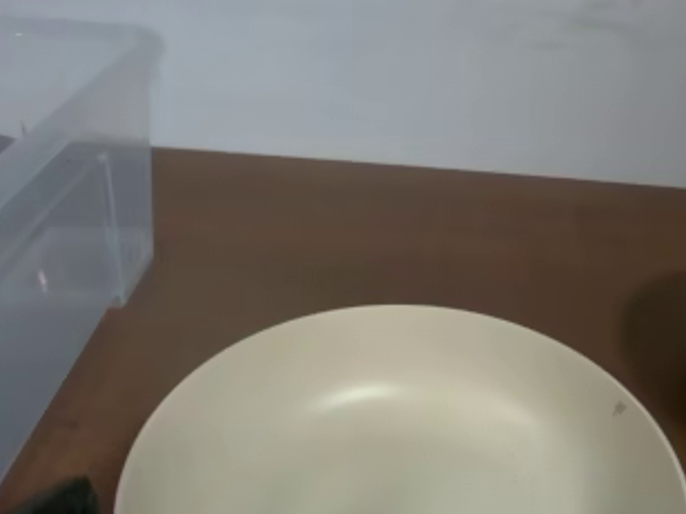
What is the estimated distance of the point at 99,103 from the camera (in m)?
0.356

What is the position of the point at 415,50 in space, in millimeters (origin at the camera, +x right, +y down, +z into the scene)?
(59, -167, 580)

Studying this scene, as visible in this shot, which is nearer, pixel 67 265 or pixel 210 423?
pixel 210 423

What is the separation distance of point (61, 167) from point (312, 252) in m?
0.188

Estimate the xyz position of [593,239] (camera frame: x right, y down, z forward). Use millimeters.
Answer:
(182, -13, 504)

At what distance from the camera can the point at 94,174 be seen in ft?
1.202

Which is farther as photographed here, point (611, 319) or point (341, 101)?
point (341, 101)

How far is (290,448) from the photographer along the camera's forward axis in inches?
12.77

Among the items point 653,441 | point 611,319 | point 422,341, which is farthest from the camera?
point 611,319

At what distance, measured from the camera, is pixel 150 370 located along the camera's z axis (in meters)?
0.377

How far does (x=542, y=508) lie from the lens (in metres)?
0.297

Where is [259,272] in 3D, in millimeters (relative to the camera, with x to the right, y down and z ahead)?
(-49, 9, 457)

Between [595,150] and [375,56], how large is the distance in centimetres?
20.3

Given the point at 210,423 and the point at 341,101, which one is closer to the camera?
the point at 210,423

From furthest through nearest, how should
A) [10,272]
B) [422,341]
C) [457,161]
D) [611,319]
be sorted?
[457,161], [611,319], [422,341], [10,272]

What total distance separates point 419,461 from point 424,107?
1.169 feet

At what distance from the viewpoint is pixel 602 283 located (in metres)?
0.452

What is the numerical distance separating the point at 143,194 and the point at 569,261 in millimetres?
274

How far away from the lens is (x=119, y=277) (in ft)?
1.376

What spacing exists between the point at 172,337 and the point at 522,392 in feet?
0.614

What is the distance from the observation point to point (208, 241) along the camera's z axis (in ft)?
1.604

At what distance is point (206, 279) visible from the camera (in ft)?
1.478

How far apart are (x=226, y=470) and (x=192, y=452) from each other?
18 mm
